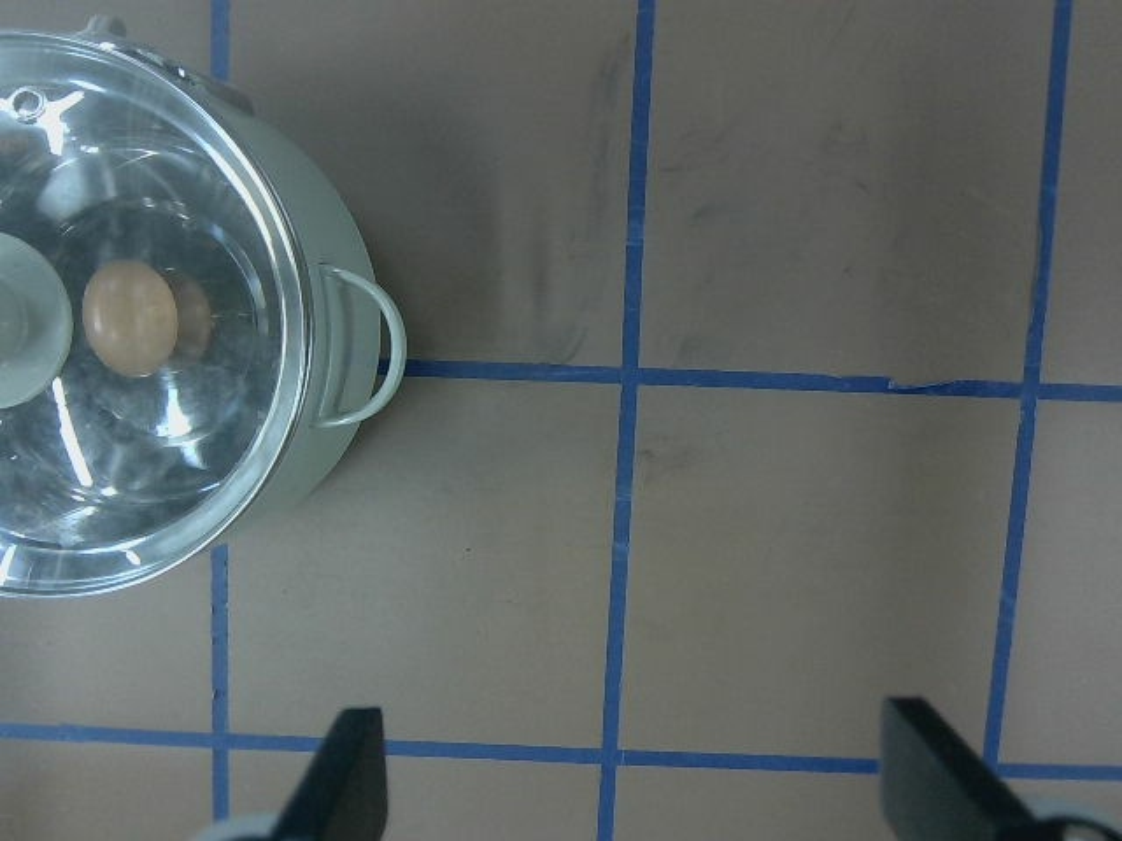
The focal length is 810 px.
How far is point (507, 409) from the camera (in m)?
0.480
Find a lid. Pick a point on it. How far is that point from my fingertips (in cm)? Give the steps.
Where the fingertips would meet: at (626, 719), depth: about 16.0 cm
Lid: at (153, 332), depth: about 40.1 cm
Ahead = object depth - fingertip depth = 40.1 - 16.0 = 24.1 cm
Right of the fingertips: about -21.8 cm
Down from the fingertips: about -10.1 cm
Total distance = sqrt(ahead^2 + right^2 + down^2) = sqrt(24.1^2 + (-21.8)^2 + (-10.1)^2) = 34.0 cm
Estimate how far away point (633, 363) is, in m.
0.476
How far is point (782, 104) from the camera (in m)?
0.458
